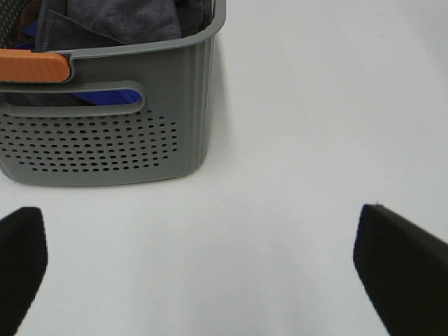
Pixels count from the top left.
### Should someone behind the camera, looking the same way, grab the towel at pixel [120, 1] with their left or right hand if they want to reach across their body?
Right

### Suppose two grippers wait at opposite side edges of the image. Which one, left or right, has the longer reach to the towel at pixel [120, 1]?
Right

